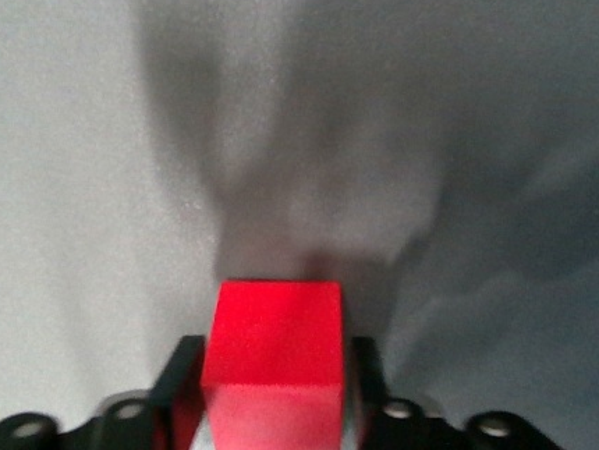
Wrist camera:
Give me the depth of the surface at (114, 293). 6.9 inches.
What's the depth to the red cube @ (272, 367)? 5.4 inches.
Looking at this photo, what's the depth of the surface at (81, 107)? 5.2 inches.
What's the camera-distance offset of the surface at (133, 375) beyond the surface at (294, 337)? 2.4 inches.
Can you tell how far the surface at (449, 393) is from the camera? 7.3 inches.
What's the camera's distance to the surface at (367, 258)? 6.0 inches.
